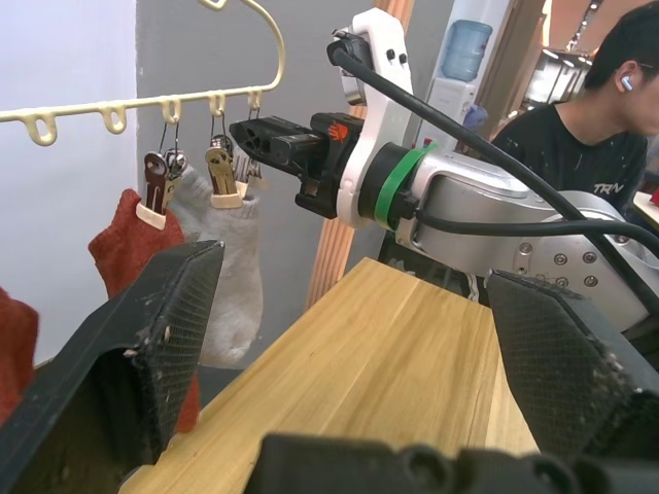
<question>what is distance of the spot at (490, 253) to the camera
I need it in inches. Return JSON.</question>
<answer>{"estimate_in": 8.0}</answer>
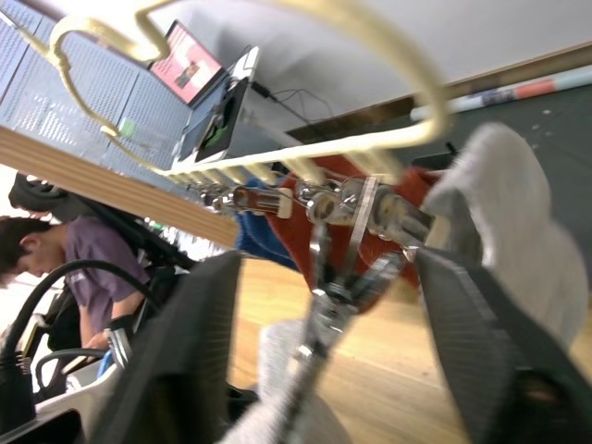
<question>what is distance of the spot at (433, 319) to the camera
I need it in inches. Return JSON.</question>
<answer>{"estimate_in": 3.4}</answer>
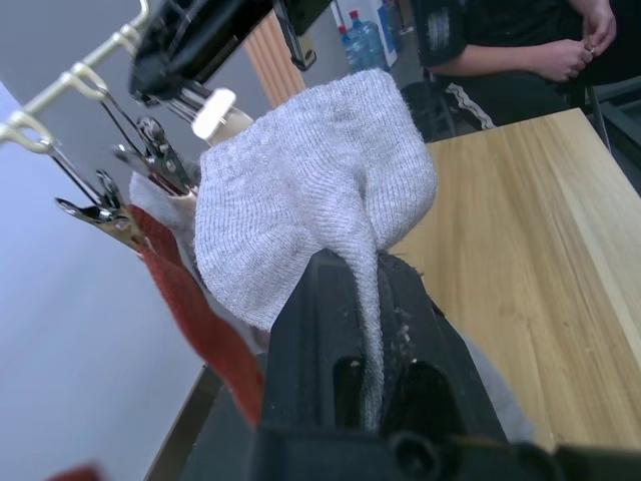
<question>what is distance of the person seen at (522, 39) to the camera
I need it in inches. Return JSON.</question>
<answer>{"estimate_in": 35.3}</answer>
